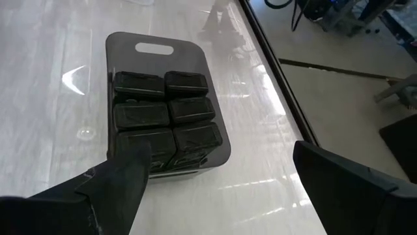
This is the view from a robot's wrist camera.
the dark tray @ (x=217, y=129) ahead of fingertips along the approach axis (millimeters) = 145
